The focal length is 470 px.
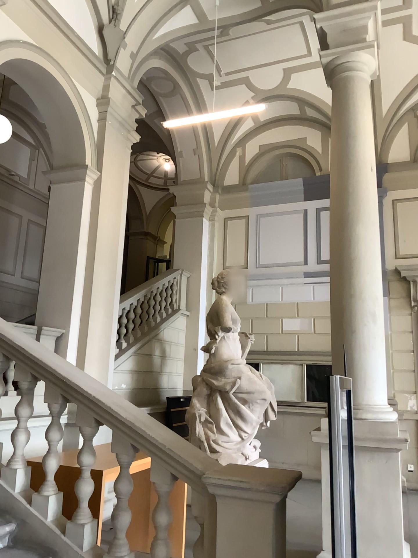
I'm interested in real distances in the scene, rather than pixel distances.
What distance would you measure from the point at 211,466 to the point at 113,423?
697mm

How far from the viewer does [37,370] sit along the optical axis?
3.06 m

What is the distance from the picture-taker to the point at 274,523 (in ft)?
7.74

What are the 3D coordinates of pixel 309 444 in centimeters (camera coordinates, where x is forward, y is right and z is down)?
(466, 101, 172)

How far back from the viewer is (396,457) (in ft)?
14.3

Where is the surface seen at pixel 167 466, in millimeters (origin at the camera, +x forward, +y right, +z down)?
(2607, -227, 1083)

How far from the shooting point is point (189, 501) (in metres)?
2.56

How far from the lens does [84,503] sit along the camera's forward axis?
9.78 ft

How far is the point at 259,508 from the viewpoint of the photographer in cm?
232

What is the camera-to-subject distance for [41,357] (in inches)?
121

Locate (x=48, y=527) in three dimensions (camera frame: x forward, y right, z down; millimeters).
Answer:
(2928, -1009, 1600)

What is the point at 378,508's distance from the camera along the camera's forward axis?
4.22 m

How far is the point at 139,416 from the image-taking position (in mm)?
2748

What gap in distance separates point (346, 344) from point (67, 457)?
2.89 meters
